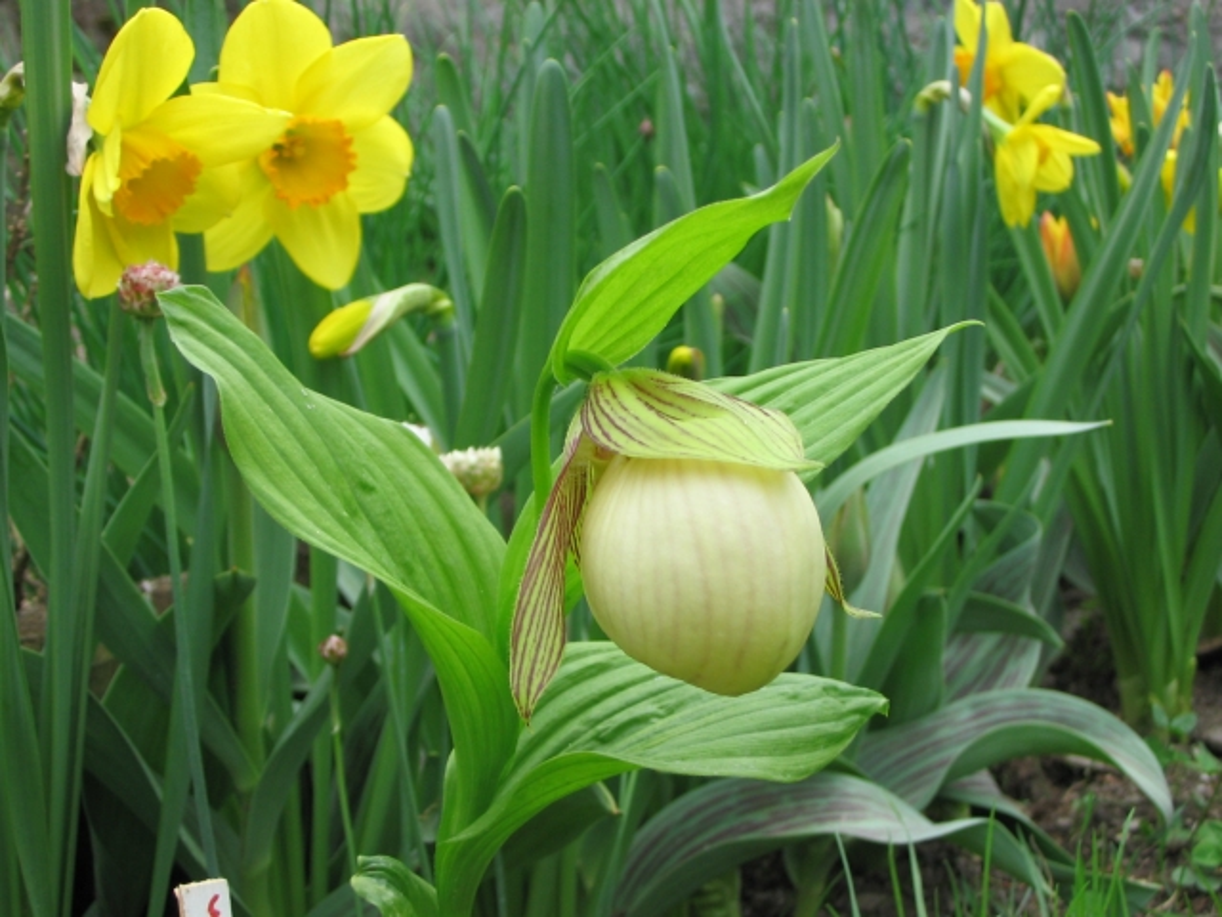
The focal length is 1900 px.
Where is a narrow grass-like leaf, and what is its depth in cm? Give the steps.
Pixel: (936, 447)
Edge pixels: (818, 497), (1104, 425)
Size in pixels = √((1104 - 818)² + (497 - 425)²) = 295 px
Actual size ≈ 9.2 cm
Depth = focal length × actual size / size in pixels = 1900 × 9.2 / 295 = 59.3 cm
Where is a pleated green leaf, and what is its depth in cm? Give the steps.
Pixel: (367, 520)
Edge pixels: (195, 287), (516, 726)
Size in pixels = √((516 - 195)² + (726 - 287)²) = 544 px
Actual size ≈ 12.7 cm
Depth = focal length × actual size / size in pixels = 1900 × 12.7 / 544 = 44.4 cm
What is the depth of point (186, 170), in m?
0.47
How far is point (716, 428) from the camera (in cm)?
37.7
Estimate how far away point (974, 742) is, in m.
0.64
